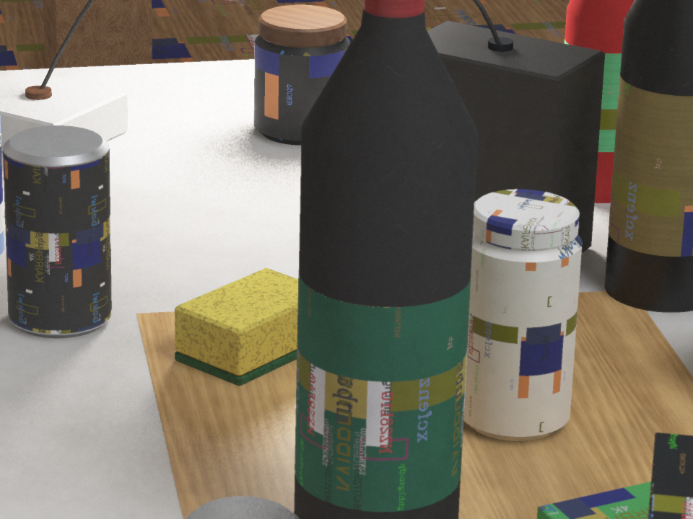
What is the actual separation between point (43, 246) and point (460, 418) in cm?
35.7

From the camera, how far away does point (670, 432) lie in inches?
54.95

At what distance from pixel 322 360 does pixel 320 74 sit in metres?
0.643

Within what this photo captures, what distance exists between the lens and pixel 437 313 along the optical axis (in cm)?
118.1

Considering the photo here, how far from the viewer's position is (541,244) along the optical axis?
1.329m

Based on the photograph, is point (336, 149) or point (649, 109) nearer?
point (336, 149)

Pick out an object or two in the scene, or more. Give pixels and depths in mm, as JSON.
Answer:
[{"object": "sponge", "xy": [240, 327], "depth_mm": 1427}, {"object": "can", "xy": [58, 231], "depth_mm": 1463}]

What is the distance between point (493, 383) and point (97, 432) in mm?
232

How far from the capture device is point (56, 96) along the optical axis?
5.979 ft

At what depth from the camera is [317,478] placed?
122.2 cm

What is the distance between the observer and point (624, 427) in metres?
1.400

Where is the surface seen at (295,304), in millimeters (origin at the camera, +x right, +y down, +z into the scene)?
(-31, 28, 1461)

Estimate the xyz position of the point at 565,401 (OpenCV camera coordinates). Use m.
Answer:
(0.128, 0.083, 1.380)

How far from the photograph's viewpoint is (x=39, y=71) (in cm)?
198.5

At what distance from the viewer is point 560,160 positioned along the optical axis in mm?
1574

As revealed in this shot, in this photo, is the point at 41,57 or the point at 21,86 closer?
the point at 21,86

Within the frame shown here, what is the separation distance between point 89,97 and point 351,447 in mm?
687

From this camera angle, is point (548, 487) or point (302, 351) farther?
point (548, 487)
